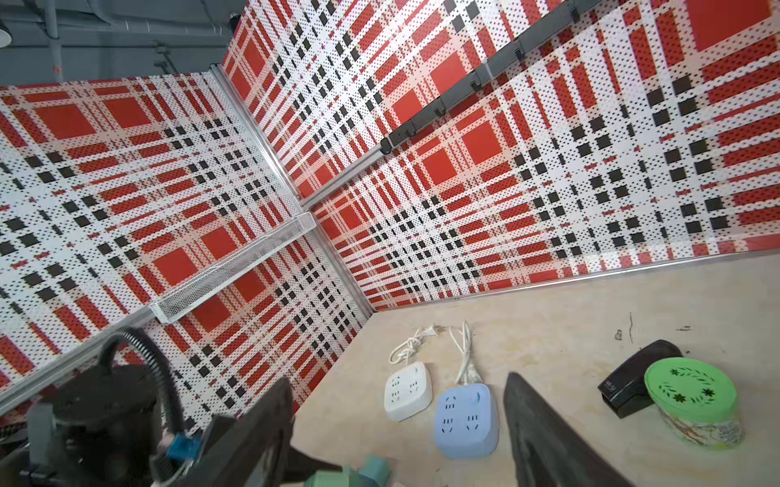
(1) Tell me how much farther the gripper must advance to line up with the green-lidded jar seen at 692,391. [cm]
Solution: 12.2 cm
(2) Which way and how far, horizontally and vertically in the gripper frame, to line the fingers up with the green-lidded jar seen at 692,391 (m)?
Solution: 0.315 m to the right, 0.177 m down
